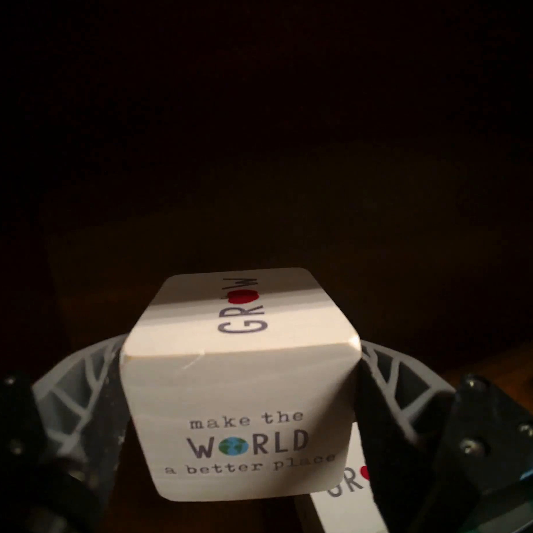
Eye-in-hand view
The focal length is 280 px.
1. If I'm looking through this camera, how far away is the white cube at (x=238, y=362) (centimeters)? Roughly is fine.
8 cm
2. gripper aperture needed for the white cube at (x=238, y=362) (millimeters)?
70 mm
